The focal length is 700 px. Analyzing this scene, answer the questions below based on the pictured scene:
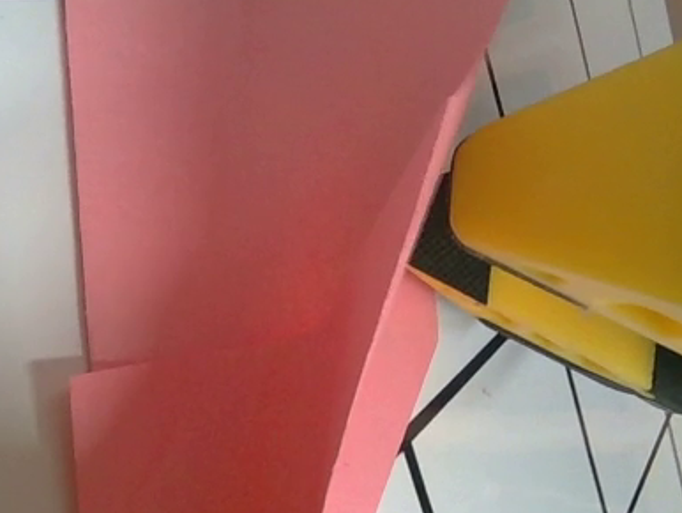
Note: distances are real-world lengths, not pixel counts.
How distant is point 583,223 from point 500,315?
5.9 centimetres

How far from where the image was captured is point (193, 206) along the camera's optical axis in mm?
113

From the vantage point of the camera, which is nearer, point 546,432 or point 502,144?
point 502,144

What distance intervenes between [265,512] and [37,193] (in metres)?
0.059

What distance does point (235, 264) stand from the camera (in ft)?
0.376

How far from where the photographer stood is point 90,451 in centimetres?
9.2

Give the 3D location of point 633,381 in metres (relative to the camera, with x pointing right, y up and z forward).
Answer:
(0.059, -0.026, 0.144)

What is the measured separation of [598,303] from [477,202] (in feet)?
0.068

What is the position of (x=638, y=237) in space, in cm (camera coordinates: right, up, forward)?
(3.3, 0.2, 8.0)

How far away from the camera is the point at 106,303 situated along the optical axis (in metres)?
0.099

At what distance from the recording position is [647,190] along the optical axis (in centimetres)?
8.0

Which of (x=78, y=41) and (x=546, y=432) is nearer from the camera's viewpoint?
(x=78, y=41)

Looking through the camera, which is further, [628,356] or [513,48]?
[513,48]

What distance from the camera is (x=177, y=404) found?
4.03 inches

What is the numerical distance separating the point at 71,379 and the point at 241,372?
0.027m

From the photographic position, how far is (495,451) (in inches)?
7.40

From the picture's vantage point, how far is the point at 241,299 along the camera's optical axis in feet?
0.373
